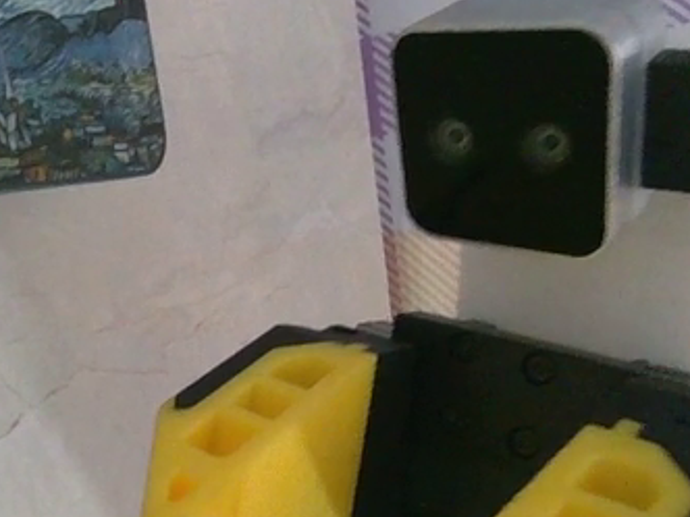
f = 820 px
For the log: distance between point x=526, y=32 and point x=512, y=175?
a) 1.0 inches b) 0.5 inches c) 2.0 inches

a) 1.0 inches

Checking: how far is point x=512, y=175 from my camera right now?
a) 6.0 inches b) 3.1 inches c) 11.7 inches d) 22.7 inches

a) 6.0 inches

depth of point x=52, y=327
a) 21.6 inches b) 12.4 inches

b) 12.4 inches

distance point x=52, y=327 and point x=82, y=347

0.8 inches

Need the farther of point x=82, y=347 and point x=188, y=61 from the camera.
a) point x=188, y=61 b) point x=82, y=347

a) point x=188, y=61

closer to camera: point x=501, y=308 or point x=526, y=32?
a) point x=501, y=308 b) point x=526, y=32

b) point x=526, y=32

